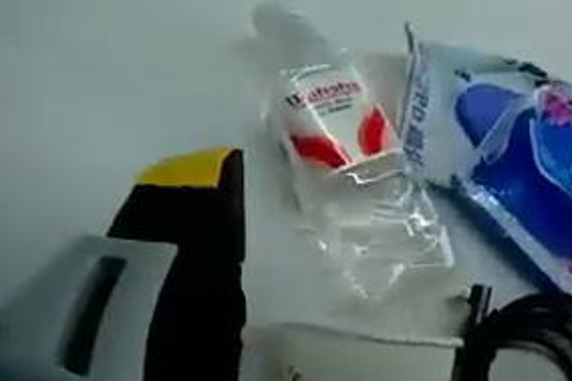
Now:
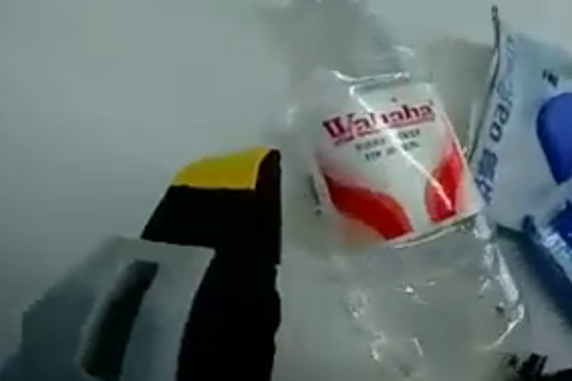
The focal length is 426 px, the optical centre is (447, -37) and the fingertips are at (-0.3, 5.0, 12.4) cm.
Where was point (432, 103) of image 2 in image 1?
[358, 82]
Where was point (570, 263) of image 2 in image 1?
[496, 208]
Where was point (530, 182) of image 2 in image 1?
[453, 150]
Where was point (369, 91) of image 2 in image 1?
[311, 75]
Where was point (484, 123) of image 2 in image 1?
[407, 107]
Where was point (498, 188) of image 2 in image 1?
[427, 156]
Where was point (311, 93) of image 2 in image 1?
[276, 83]
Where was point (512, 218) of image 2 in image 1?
[442, 178]
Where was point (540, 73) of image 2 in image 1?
[453, 72]
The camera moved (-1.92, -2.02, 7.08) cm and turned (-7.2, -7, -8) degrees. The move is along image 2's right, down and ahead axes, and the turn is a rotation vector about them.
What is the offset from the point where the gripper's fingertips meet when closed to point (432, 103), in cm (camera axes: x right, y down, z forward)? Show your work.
Same point in image 1: (358, 82)
Lens distortion: small
Corrected for the turn = (358, 82) rotated by (7.2, 7, 8) degrees = (401, 15)
Disparity in y = 15 - 103 = -88 px
Pixels from centre = 15 - (-37) = 52 px
Depth = (focal length * move down - pixels from centre * move ahead) / disparity = (426 * (-2.02) - 52 * 7.08) / (-88) = (-860.52 - 368.16) / (-88) = -1228.68 / (-88) = 14.0 cm
Right of the camera ~ -0.5 cm
Down from the camera ~ 4.8 cm
Offset = (right, down, depth) - fingertips = (-0.5, 4.8, 14.0) - (-0.3, 5.0, 12.4) = (-0.2, -0.2, 1.6) cm
Is that point where the fingertips would close? no
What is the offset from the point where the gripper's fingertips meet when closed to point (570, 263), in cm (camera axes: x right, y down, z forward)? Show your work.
Same point in image 1: (496, 208)
Lens distortion: too large to triangulate
Estimated depth ~ 15.6 cm
Right of the camera ~ 5.7 cm
Down from the camera ~ 14.0 cm
Offset = (right, down, depth) - fingertips = (5.7, 14.0, 15.6) - (-0.3, 5.0, 12.4) = (6.0, 9.0, 3.2) cm
Is that point where the fingertips would close? no
